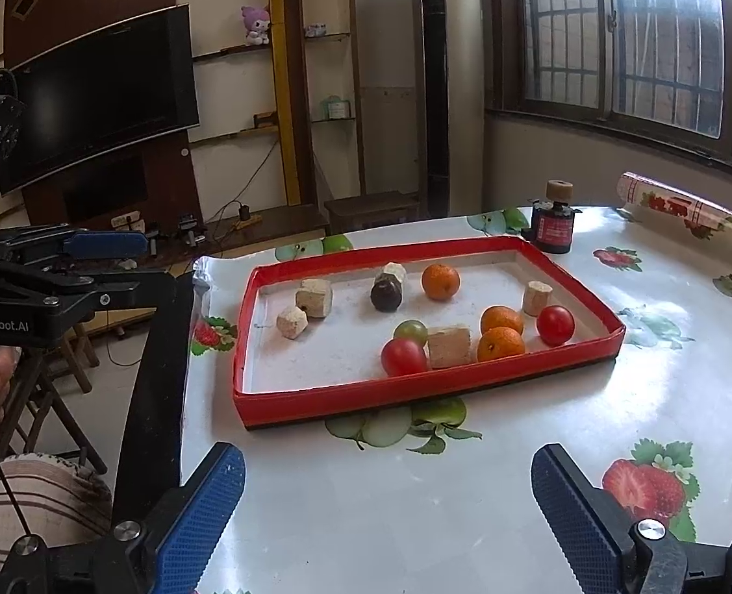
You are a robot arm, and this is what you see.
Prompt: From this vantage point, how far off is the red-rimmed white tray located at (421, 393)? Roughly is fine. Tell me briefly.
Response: About 0.25 m.

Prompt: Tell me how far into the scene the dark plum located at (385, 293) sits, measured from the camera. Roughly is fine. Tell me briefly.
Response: 0.36 m, roughly.

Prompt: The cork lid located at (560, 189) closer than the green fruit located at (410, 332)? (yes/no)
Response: no

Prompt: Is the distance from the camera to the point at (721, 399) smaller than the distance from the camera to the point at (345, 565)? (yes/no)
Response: no

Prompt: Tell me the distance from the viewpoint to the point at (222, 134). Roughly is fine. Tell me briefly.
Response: Close to 1.94 m.

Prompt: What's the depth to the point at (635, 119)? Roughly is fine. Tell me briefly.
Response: 1.31 m.

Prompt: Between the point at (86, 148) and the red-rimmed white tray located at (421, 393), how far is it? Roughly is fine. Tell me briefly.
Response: 2.19 m

